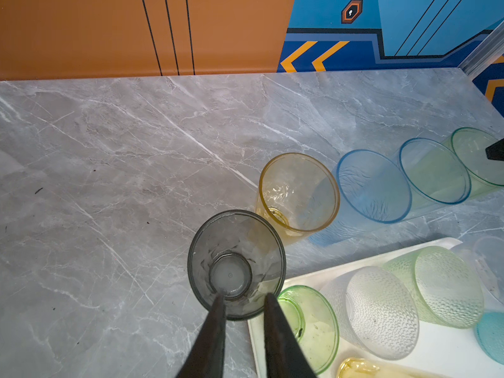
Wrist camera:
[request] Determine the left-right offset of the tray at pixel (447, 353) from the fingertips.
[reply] right 10.9 in
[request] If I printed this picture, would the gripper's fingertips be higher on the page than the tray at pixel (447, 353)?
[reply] yes
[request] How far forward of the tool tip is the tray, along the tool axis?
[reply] 3.9 in
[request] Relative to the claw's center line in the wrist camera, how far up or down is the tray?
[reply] down 9.2 in
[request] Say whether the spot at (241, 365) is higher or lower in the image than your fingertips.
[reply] lower
